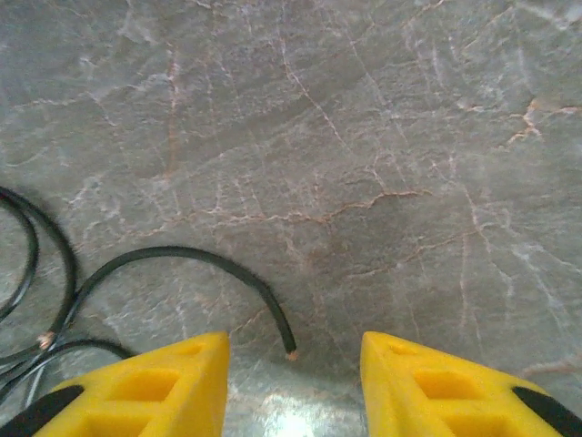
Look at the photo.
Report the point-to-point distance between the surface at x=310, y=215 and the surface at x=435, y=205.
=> 3.6 cm.
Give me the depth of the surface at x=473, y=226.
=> 10.0 cm.
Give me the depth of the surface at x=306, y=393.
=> 10.8 cm.
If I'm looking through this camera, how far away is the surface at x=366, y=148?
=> 10.5 cm.
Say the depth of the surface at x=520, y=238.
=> 9.7 cm.
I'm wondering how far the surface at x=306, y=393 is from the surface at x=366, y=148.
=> 7.6 cm.
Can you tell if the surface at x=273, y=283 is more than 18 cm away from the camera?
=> Nope.
